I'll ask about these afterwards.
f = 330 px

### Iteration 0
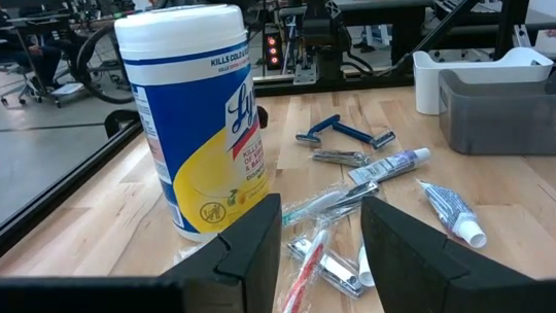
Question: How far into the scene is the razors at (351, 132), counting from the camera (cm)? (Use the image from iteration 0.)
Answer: 39.8 cm


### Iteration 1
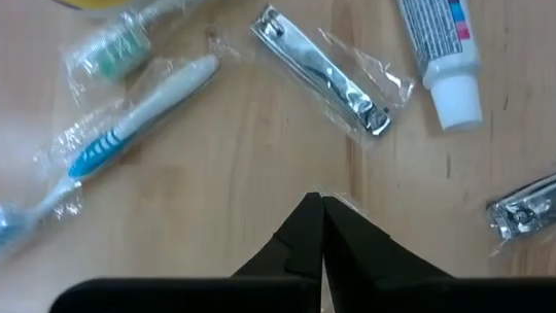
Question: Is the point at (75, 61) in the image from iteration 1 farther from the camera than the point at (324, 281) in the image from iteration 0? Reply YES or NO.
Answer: NO


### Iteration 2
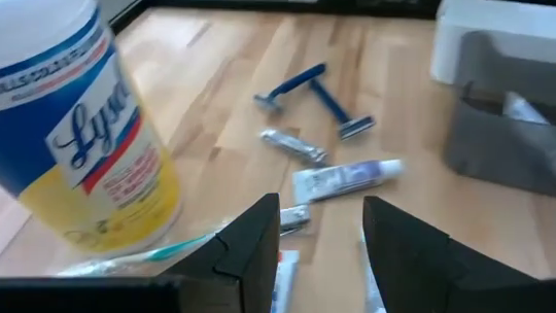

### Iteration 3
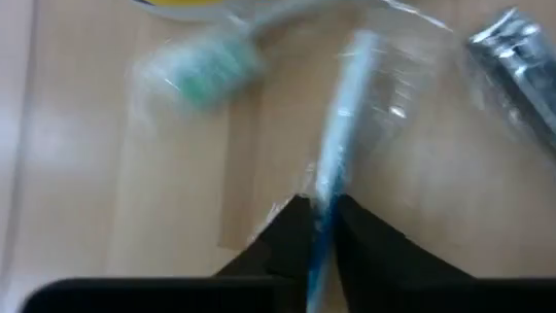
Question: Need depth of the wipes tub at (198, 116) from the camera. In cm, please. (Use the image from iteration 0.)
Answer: 20.9 cm

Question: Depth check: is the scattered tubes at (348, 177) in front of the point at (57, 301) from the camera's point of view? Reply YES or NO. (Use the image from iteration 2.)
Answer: NO

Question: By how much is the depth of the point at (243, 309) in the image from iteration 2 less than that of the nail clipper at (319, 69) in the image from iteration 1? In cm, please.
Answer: 8.9 cm

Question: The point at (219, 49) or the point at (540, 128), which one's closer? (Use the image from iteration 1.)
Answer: the point at (540, 128)

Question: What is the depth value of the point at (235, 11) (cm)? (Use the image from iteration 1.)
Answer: 16.7 cm

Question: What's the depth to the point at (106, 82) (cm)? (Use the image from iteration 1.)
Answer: 18.0 cm

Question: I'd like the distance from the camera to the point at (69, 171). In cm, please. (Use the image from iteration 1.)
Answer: 17.3 cm

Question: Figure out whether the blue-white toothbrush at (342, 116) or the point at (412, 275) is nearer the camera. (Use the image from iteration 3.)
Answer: the point at (412, 275)

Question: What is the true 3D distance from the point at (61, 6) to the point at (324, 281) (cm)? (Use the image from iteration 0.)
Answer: 379.9 cm

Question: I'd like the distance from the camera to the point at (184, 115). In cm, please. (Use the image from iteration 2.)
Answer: 40.8 cm

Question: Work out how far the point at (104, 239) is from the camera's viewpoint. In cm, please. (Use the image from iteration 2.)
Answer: 26.4 cm

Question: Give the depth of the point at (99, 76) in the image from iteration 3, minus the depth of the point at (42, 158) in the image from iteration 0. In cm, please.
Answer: -201.0 cm

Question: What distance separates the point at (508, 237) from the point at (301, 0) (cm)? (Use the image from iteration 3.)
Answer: 9.8 cm

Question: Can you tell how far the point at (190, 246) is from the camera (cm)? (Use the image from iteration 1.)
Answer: 16.5 cm

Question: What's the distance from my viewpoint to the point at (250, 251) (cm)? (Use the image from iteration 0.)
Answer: 6.9 cm

